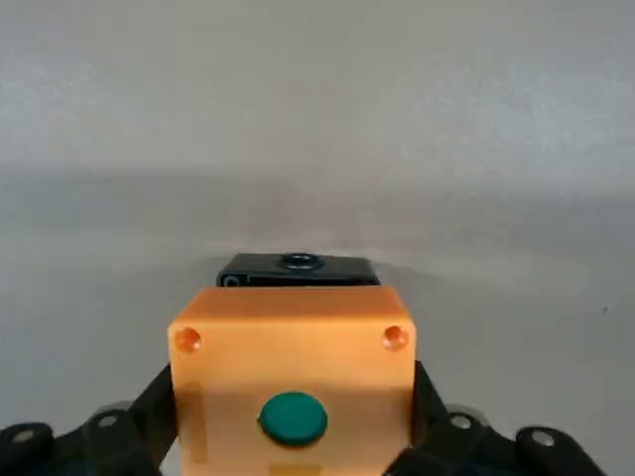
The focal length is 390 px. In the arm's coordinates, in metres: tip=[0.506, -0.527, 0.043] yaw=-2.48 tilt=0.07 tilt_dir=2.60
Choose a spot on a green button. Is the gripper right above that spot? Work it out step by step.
Green button: pixel (293, 419)
Going straight down, the gripper lands at: (298, 368)
Gap right in the picture ≈ 0.000 m
Gap up in the picture ≈ 0.002 m
Picture right, in the arm's axes = (cos(yaw), sin(yaw)) = (cos(-2.48), sin(-2.48)) = (-0.789, -0.614)
Picture up, in the arm's axes = (-sin(yaw), cos(yaw)) = (0.614, -0.789)
Move = gap right × picture right + gap up × picture up = 0.000 × (-0.789, -0.614) + 0.002 × (0.614, -0.789) = (0.001, -0.002) m
Goal = tip + move = (0.506, -0.527) + (0.001, -0.002) = (0.507, -0.529) m
Length of the move = √(0.001² + (-0.002)²) = 0.002 m
Lined up (within 0.02 m)? 0.002 < 0.02, so yes
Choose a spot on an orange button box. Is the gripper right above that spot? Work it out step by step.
Orange button box: pixel (293, 347)
Going straight down, the gripper lands at: (298, 368)
Gap right in the picture ≈ 0.000 m
Gap up in the picture ≈ 0.026 m
Picture right, in the arm's axes = (cos(yaw), sin(yaw)) = (cos(-2.48), sin(-2.48)) = (-0.789, -0.614)
Picture up, in the arm's axes = (-sin(yaw), cos(yaw)) = (0.614, -0.789)
Move = gap right × picture right + gap up × picture up = 0.000 × (-0.789, -0.614) + 0.026 × (0.614, -0.789) = (0.016, -0.021) m
Goal = tip + move = (0.506, -0.527) + (0.016, -0.021) = (0.522, -0.548) m
Length of the move = √(0.016² + (-0.021)²) = 0.026 m
Lined up (within 0.02 m)? 0.026 ≥ 0.02, so no
